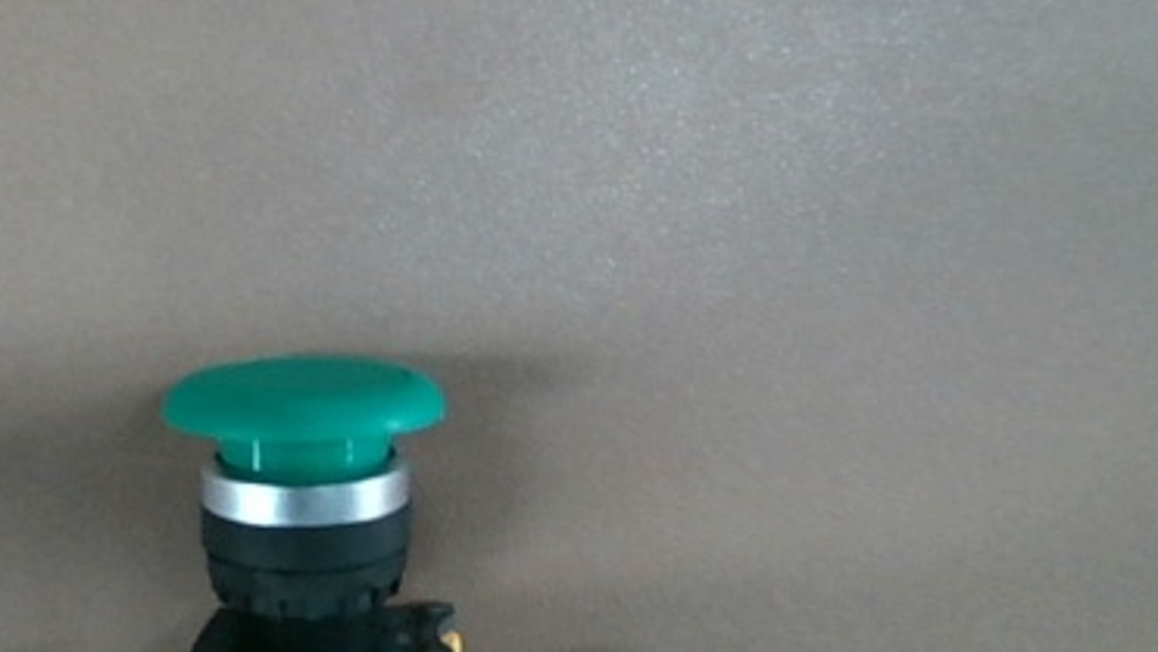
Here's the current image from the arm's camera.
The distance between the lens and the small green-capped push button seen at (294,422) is 161 millimeters.
